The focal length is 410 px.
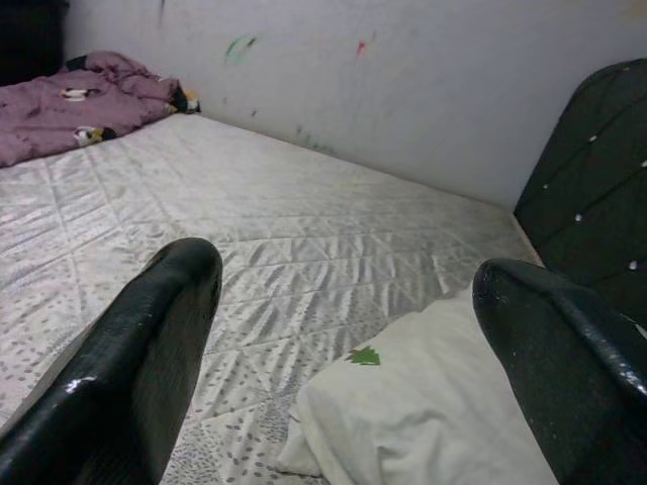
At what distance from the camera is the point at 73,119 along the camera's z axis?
111.2cm

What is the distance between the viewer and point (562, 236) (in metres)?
1.045

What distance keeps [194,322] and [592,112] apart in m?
1.308

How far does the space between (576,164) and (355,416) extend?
1000 mm

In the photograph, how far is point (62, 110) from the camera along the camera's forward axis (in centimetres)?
115.1

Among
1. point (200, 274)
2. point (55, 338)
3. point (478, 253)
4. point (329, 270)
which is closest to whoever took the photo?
point (200, 274)

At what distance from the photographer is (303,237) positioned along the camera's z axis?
915mm

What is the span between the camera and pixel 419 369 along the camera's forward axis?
0.455 m

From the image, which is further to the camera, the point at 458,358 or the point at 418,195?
the point at 418,195

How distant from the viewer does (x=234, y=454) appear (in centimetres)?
45.4

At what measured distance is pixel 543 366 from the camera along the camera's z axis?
0.076m

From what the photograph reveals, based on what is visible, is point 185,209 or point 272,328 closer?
point 272,328

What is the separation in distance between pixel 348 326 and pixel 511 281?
0.622 meters

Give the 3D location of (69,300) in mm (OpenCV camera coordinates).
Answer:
(-373, 86, 592)

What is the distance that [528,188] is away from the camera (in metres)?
1.343

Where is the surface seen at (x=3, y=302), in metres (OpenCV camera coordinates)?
(-0.444, 0.084, 0.562)

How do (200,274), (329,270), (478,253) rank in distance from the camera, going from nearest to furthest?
(200,274) < (329,270) < (478,253)

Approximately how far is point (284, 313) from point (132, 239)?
1.059 ft

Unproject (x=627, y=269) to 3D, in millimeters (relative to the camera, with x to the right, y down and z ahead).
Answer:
(575, 53, 783)

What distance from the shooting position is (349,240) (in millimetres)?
957

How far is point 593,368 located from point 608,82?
133.1 centimetres

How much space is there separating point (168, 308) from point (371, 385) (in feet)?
1.351
